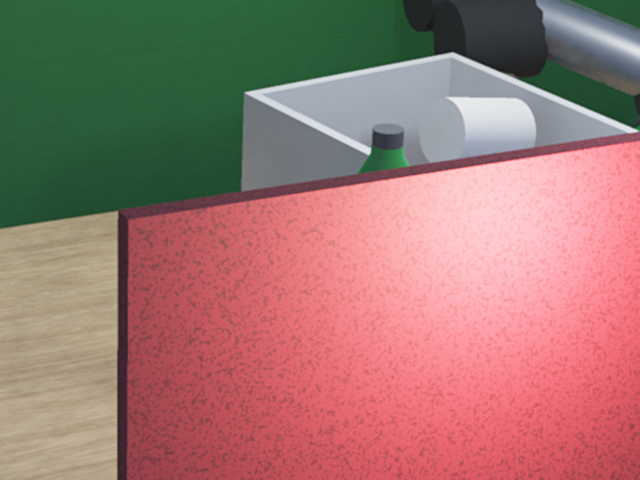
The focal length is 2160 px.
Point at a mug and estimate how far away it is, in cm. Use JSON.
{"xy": [475, 127], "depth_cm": 234.3}
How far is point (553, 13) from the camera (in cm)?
266.9
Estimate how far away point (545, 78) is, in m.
3.005
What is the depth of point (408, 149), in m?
2.562
